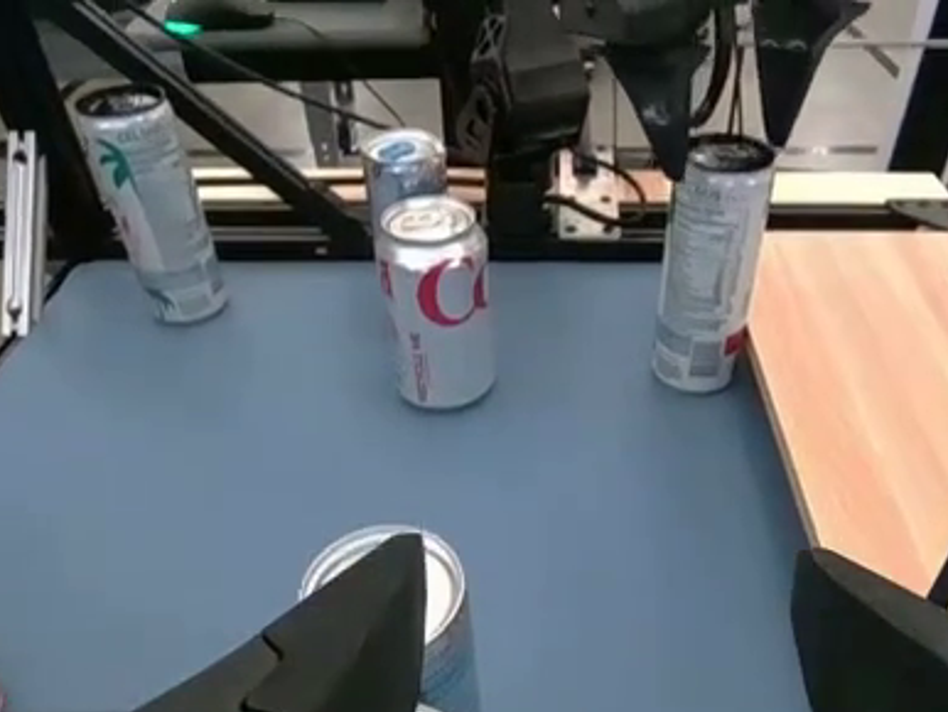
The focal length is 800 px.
### Would the horizontal pixel coordinate of the centre be smaller than that of the can @ (720, 197)?
yes

### Of two statements, 'the can @ (720, 197) is left of the centre' and 'the can @ (720, 197) is right of the centre', which is true, the second or the first?
the second

